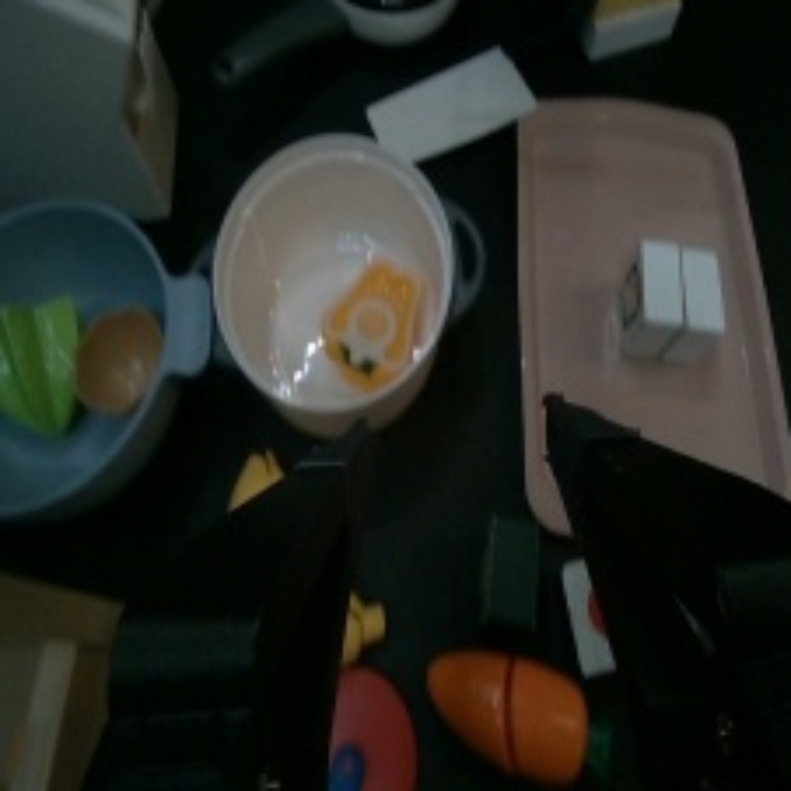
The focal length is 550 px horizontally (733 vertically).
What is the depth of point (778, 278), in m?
0.366
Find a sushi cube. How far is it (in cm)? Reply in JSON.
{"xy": [673, 299], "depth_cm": 30.4}
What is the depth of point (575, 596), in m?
0.271
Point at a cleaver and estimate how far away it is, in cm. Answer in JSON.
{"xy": [449, 106], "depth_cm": 39.2}
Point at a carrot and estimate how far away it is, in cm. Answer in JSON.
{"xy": [509, 708], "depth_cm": 23.7}
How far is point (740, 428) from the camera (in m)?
0.325
